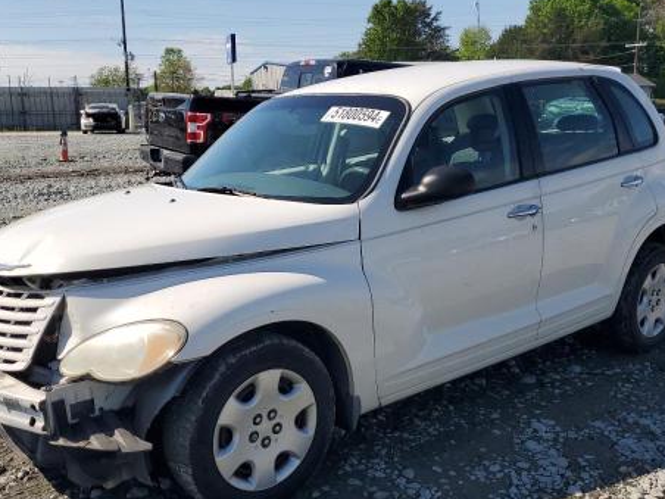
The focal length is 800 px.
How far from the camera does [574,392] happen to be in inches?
187

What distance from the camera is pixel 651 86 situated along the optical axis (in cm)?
1902

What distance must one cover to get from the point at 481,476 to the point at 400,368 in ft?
2.07

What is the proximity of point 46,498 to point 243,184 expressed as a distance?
5.82 feet

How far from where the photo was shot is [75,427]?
9.99 feet

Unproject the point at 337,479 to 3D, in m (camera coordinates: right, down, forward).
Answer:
(0.02, 1.08, 3.71)

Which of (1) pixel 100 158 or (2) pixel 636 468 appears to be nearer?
(2) pixel 636 468

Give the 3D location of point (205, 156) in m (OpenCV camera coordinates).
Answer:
(-0.75, -0.54, 4.73)

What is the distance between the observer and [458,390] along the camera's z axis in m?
4.75

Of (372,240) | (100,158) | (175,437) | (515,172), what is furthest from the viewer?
(100,158)

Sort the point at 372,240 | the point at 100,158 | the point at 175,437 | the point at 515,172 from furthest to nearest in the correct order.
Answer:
the point at 100,158 → the point at 515,172 → the point at 372,240 → the point at 175,437

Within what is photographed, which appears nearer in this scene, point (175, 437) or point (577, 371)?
point (175, 437)

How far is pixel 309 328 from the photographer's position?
3534 millimetres

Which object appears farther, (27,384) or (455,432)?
(455,432)

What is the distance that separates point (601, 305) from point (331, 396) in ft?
7.22

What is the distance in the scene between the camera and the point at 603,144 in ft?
16.4

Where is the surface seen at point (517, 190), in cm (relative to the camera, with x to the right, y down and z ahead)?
(100, -32, 434)

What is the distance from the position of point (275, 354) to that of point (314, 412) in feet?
1.23

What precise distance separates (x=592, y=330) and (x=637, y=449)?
1.57 meters

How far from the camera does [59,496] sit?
11.8 feet

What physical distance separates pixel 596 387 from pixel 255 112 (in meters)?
2.66

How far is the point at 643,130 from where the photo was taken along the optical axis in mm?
5316

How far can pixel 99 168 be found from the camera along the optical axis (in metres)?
18.1
